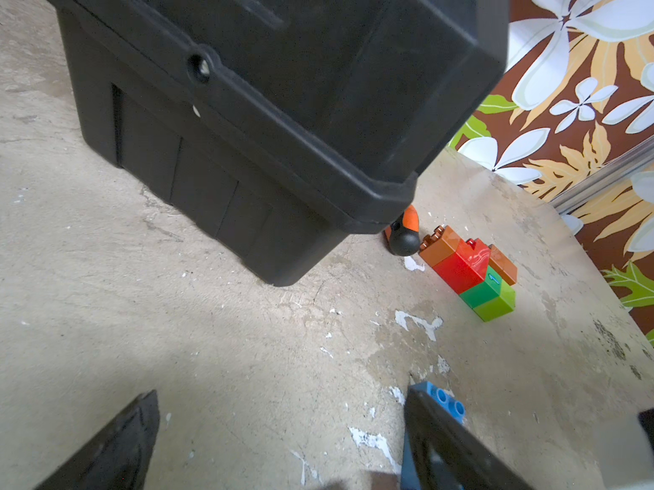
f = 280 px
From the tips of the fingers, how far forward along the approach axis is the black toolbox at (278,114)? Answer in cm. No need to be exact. 6 centimetres from the fingertips.
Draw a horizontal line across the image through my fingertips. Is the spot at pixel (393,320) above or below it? The spot at pixel (393,320) appears above the fingertips in the image.
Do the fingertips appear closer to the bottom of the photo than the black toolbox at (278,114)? Yes.
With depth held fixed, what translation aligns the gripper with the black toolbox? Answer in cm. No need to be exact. Just 0 centimetres to the left and 8 centimetres up.
